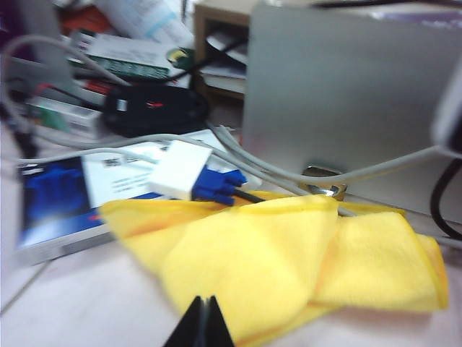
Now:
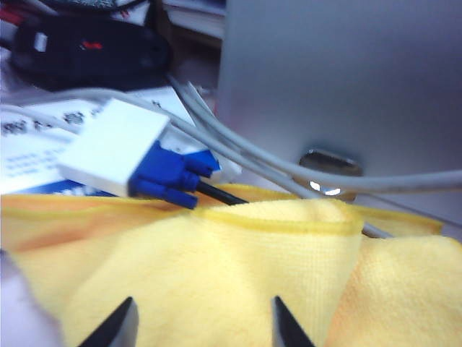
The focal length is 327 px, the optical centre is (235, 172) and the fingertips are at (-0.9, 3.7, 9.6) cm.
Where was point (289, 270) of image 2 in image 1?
[294, 235]
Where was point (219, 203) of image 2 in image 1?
[248, 202]
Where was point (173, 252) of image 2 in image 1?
[222, 231]
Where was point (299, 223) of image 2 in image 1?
[298, 207]
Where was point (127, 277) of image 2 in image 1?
[195, 247]
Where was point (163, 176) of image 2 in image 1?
[211, 186]
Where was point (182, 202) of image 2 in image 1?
[225, 201]
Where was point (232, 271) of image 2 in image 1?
[259, 240]
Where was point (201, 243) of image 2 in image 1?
[239, 226]
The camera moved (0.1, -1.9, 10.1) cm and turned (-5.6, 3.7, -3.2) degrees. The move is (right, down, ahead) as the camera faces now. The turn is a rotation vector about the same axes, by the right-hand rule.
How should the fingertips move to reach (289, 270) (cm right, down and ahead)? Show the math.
Match in image 1: (294, 235)
Lens distortion: small
Without the rotation = (294, 235) rotated by (5.6, -3.7, 3.2) degrees = (269, 204)
Parallax in y = 204 - 270 = -66 px
Pixels from centre = 204 - 172 = 32 px
Depth = (focal length * move down - pixels from centre * move ahead) / parallax = (327 * (-1.9) - 32 * 10.1) / (-66) = (-621.3 - 323.2) / (-66) = -944.5 / (-66) = 14.3 cm
Right of the camera = (x - centre x) * depth / focal length = (289 - 235) * 14.3 / 327 = 2.4 cm
Down from the camera = (y - centre y) * depth / focal length = (270 - 172) * 14.3 / 327 = 4.3 cm
Offset = (right, down, depth) - fingertips = (2.4, 4.3, 14.3) - (-0.9, 3.7, 9.6) = (3.3, 0.6, 4.7) cm
Is that point where the fingertips would close? no
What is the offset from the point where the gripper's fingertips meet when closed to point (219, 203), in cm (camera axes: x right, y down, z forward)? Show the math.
Match in image 1: (248, 202)
Lens distortion: small
Without the rotation = (248, 202) rotated by (5.6, -3.7, 3.2) degrees = (226, 170)
Parallax in y = 170 - 203 = -33 px
Pixels from centre = 170 - 172 = -2 px
Depth = (focal length * move down - pixels from centre * move ahead) / parallax = (327 * (-1.9) - (-2) * 10.1) / (-33) = (-621.3 - (-20.2)) / (-33) = -601.1 / (-33) = 18.2 cm
Right of the camera = (x - centre x) * depth / focal length = (219 - 235) * 18.2 / 327 = -0.9 cm
Down from the camera = (y - centre y) * depth / focal length = (203 - 172) * 18.2 / 327 = 1.7 cm
Offset = (right, down, depth) - fingertips = (-0.9, 1.7, 18.2) - (-0.9, 3.7, 9.6) = (0.0, -2.0, 8.6) cm
Is that point where the fingertips would close? no
